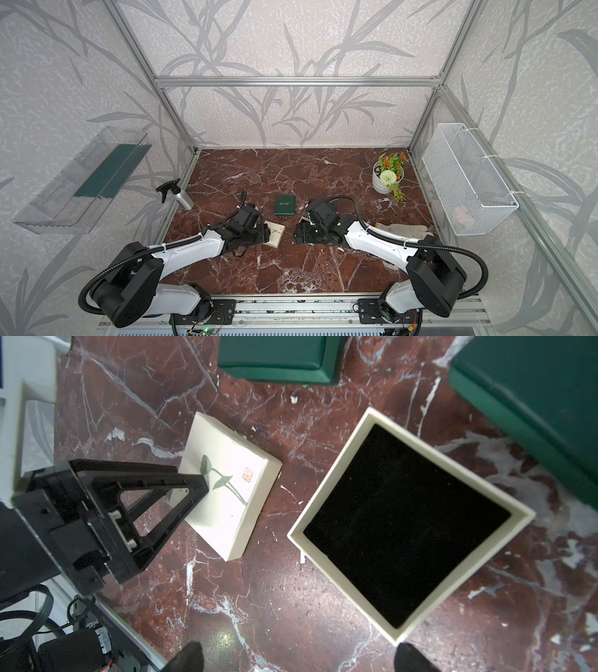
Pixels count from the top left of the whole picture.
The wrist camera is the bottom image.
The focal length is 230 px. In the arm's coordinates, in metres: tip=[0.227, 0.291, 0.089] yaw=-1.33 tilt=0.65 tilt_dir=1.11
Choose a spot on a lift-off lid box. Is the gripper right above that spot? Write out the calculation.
Lift-off lid box: pixel (399, 526)
Going straight down, the gripper lands at: (355, 589)
Error right in the picture ≈ 0.030 m
Error up in the picture ≈ 0.045 m
Picture right, in the arm's axes = (cos(yaw), sin(yaw)) = (cos(-1.33), sin(-1.33)) = (0.238, -0.971)
Picture up, in the arm's axes = (-sin(yaw), cos(yaw)) = (0.971, 0.238)
Move = error right × picture right + error up × picture up = 0.030 × (0.238, -0.971) + 0.045 × (0.971, 0.238) = (0.051, -0.018) m
New position = tip + move = (0.227, 0.291) + (0.051, -0.018) = (0.278, 0.273) m
Length of the move = √(0.051² + (-0.018)²) = 0.054 m
Lined up (within 0.02 m)? 0.054 ≥ 0.02, so no
